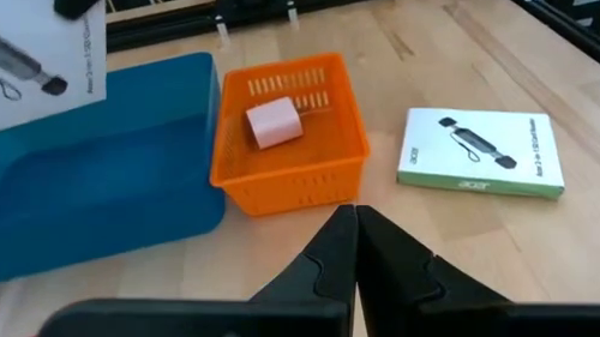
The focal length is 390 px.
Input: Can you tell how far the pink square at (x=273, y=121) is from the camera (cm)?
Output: ~35.5 centimetres
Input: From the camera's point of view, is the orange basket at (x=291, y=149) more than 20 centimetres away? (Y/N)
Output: Y
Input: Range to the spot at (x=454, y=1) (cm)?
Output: ~52.9 centimetres
